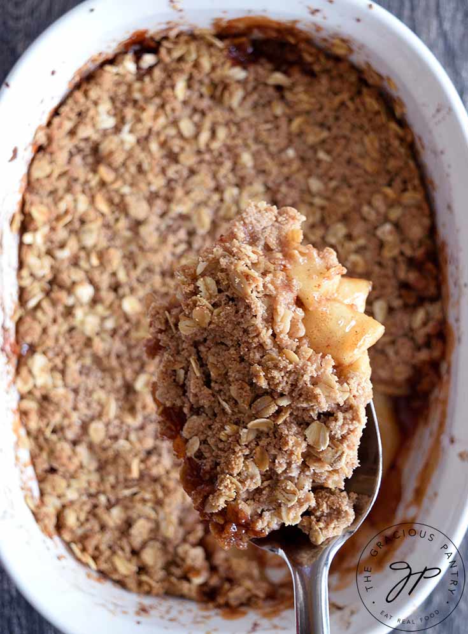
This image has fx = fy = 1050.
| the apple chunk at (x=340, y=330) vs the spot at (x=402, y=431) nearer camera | The apple chunk at (x=340, y=330). |
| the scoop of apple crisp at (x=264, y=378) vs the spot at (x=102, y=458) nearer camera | The scoop of apple crisp at (x=264, y=378). |
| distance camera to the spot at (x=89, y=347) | 41.5 cm. |
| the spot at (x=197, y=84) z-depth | 41.9 cm. |
